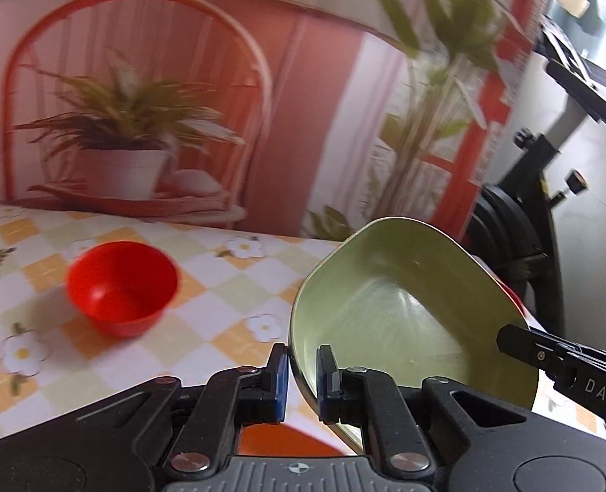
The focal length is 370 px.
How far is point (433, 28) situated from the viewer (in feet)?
1.786

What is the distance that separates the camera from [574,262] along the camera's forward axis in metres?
0.926

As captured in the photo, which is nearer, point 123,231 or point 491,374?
point 491,374

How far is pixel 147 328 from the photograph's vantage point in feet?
1.115

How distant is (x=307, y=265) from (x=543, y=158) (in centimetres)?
66.9

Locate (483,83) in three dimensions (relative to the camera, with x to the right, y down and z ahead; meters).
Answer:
(0.368, -0.338, 0.641)

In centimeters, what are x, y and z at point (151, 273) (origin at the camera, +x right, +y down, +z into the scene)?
(-16.6, 2.9, 38.1)

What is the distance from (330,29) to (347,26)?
0.096 feet

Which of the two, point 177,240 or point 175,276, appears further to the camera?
point 177,240

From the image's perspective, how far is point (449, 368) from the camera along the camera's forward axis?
191 millimetres

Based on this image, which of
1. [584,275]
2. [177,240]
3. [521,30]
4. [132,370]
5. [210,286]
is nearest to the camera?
[132,370]

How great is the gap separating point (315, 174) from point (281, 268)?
0.242 metres

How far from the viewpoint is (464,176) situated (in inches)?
30.32

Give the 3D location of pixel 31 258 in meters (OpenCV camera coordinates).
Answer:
(-0.348, 0.011, 0.381)

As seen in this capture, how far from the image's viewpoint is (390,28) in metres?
0.524

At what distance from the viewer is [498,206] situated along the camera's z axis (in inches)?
34.02

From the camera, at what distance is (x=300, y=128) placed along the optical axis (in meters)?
0.604

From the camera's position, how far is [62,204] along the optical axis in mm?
536

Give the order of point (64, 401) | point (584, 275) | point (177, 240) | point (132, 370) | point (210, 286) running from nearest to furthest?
1. point (64, 401)
2. point (132, 370)
3. point (210, 286)
4. point (177, 240)
5. point (584, 275)

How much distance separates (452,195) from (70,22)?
80.5 centimetres

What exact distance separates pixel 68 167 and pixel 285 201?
398mm

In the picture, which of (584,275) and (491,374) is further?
(584,275)

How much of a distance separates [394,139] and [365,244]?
0.520 metres
